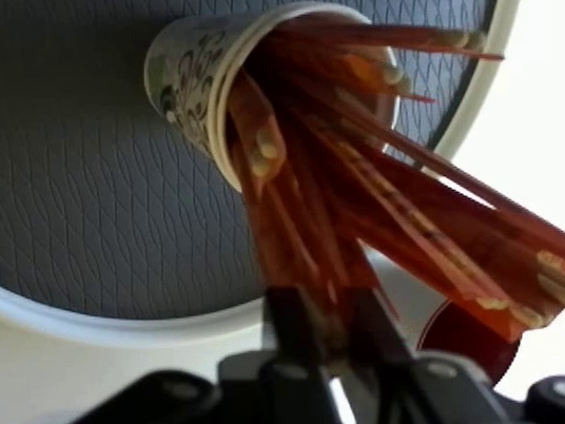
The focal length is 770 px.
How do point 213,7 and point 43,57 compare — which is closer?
point 43,57

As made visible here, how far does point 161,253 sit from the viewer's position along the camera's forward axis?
1.511ft

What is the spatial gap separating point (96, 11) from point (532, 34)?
33.3cm

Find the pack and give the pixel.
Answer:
(306,246)

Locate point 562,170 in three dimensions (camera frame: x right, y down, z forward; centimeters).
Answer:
(22.0, -3.2, 65.6)

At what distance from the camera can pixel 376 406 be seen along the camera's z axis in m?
0.14

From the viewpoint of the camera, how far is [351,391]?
0.16 metres

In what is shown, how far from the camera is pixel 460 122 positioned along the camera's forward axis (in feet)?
1.80

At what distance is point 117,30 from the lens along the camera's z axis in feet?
1.34

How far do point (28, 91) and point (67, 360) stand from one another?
0.17 m

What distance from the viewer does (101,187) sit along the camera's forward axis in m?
0.43

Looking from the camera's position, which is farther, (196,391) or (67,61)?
(67,61)

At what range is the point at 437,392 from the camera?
12.4 cm

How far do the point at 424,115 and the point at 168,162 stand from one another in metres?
0.18

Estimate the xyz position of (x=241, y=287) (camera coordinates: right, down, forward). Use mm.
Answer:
(-27, 49, 499)

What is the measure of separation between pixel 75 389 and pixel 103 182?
144 mm

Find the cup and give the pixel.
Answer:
(190, 76)

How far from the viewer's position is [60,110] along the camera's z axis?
40.4 centimetres
